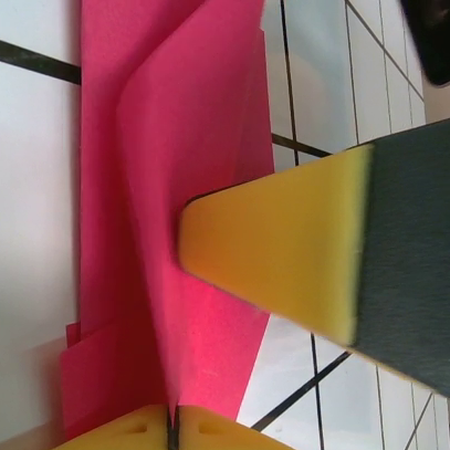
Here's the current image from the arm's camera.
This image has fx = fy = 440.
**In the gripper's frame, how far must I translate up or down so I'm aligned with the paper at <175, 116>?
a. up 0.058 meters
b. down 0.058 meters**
a.

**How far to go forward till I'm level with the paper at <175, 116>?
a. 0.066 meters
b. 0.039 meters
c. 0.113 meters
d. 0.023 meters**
b.

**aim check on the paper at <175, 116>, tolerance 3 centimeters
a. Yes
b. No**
b.

